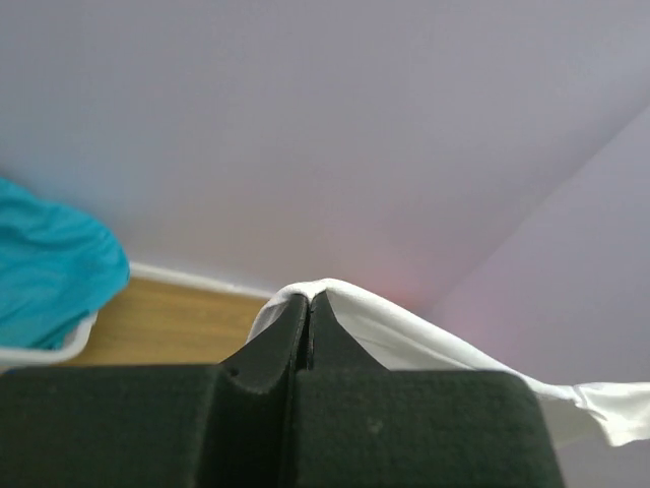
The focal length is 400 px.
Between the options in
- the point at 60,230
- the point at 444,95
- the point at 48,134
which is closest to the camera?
the point at 48,134

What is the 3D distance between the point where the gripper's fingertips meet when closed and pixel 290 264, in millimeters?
725

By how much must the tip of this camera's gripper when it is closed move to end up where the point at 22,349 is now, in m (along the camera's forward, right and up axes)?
(0.346, -0.378, -0.108)

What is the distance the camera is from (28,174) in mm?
598

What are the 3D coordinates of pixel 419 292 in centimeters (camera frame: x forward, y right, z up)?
(105.9, 24.6, -11.5)

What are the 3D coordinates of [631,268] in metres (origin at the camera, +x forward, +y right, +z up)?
(0.745, 0.575, -0.038)

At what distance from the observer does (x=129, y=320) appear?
0.677m

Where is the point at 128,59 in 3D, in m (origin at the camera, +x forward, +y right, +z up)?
(0.520, -0.263, 0.250)

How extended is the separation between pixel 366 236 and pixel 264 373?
79.4 centimetres

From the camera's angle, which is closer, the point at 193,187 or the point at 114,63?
the point at 114,63

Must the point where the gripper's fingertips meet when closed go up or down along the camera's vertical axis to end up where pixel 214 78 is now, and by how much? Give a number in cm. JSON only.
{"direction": "up", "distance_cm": 26.0}

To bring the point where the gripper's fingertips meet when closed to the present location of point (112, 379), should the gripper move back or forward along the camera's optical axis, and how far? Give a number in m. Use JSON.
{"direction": "back", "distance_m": 0.116}

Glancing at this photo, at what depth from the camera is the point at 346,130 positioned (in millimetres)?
670

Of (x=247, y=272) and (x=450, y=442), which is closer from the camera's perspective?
(x=450, y=442)

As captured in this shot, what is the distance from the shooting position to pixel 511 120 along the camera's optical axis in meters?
0.731

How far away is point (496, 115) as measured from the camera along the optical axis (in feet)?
2.348

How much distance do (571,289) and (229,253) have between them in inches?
28.15

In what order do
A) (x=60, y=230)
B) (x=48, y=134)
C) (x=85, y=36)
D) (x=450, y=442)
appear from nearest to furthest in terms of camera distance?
(x=450, y=442) < (x=85, y=36) < (x=48, y=134) < (x=60, y=230)

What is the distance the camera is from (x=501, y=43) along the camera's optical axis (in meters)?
0.621

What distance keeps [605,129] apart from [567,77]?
18.9 cm

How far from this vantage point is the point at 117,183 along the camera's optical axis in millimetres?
641

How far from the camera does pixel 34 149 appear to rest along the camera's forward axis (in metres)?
0.574

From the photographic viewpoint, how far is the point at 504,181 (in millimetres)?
838

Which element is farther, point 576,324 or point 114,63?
point 576,324

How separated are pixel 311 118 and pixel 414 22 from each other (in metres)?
0.204

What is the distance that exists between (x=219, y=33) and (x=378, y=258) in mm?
568

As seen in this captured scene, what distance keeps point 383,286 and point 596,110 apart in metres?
0.577
